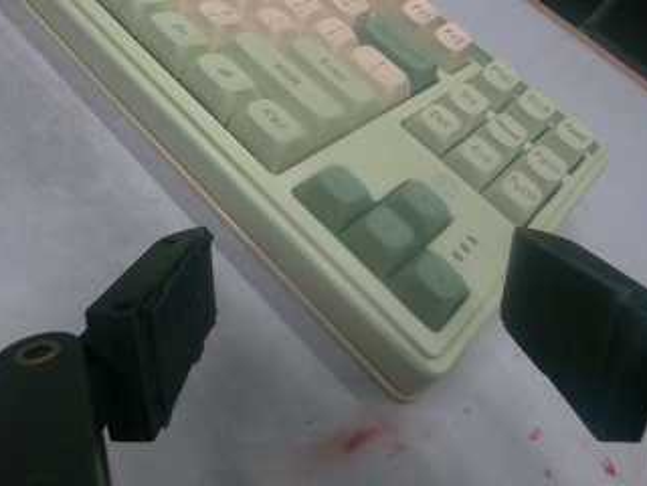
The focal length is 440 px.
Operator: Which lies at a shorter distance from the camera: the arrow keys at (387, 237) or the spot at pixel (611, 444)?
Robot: The arrow keys at (387, 237) is closer.
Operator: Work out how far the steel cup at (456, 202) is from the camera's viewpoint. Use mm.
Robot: I don't see a steel cup.
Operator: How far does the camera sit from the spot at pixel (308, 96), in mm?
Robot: Looks like 143 millimeters.
